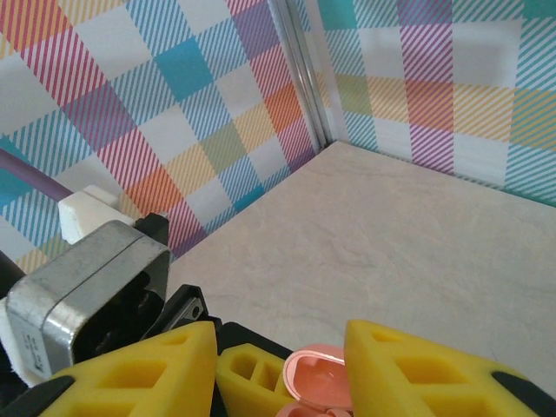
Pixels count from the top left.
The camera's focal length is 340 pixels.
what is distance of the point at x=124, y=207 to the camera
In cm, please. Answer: 65.9cm
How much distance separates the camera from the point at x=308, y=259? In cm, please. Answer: 57.9cm
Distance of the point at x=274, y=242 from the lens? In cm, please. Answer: 63.7cm
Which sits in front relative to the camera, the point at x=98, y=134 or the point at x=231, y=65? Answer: the point at x=98, y=134
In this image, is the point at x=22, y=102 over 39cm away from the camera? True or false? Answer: true
